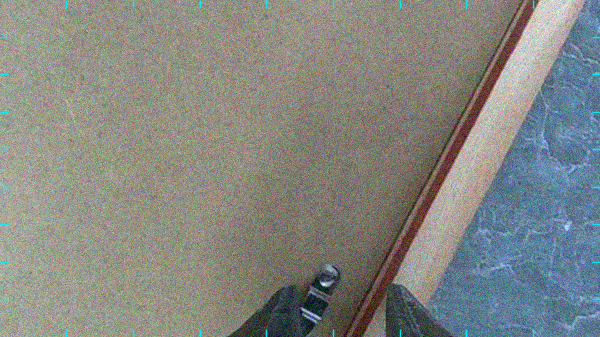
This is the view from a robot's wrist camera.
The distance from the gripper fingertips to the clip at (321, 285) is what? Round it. 1 centimeter
